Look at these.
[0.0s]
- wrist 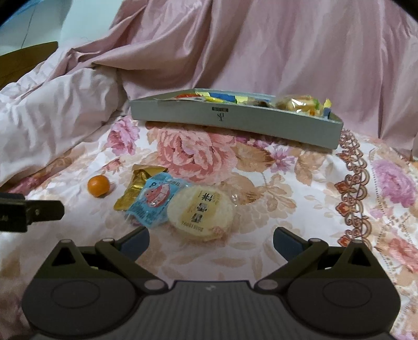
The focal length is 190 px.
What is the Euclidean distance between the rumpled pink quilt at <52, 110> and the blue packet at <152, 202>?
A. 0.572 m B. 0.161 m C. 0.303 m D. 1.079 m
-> C
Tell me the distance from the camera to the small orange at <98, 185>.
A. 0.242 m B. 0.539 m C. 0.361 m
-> A
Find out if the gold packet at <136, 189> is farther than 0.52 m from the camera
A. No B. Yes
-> A
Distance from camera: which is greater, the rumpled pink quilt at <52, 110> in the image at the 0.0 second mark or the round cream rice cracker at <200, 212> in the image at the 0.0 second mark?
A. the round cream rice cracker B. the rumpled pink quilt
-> B
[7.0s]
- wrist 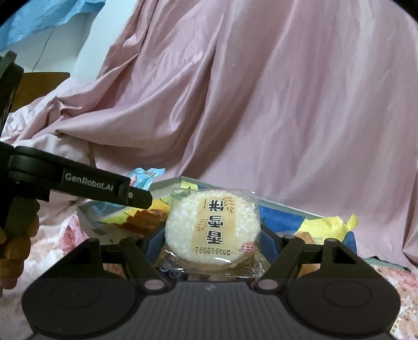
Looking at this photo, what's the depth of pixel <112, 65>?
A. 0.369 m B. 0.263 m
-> A
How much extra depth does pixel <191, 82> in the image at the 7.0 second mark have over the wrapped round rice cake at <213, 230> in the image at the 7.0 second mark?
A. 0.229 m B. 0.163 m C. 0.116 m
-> A
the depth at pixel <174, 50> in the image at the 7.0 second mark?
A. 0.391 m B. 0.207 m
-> A
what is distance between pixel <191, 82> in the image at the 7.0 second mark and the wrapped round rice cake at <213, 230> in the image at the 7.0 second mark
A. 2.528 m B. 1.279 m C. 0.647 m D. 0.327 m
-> D
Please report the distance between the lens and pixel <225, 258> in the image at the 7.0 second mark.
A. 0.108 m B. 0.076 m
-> A
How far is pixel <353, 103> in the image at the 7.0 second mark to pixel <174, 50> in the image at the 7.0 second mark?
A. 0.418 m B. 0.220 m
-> A
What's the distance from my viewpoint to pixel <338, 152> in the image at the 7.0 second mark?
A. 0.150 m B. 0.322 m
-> B
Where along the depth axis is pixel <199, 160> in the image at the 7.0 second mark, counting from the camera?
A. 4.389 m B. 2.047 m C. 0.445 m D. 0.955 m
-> C
